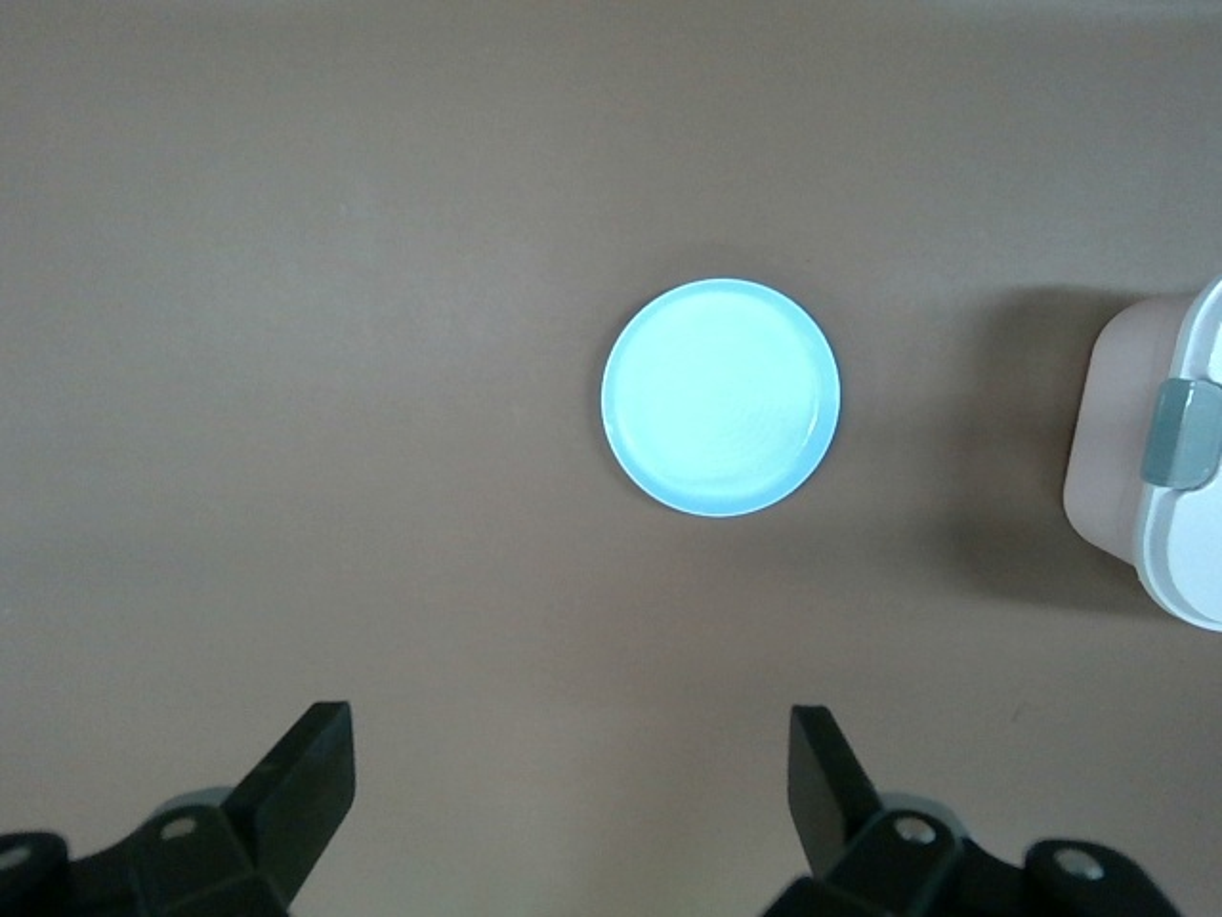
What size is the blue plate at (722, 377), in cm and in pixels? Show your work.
True span: about 18.6 cm
Edge pixels: (720, 279), (720, 516)
Span in the image = 516 - 279 = 237 px
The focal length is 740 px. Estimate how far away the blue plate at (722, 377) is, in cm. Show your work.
Distance from the camera = focal length * true span / span in the image = 740 * 18.6 / 237 = 58.1 cm
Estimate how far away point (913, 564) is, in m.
0.612
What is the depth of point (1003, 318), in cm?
58.0
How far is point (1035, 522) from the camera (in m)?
0.603
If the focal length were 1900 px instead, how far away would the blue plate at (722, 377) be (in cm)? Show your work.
Distance from the camera = focal length * true span / span in the image = 1900 * 18.6 / 237 = 149.1 cm
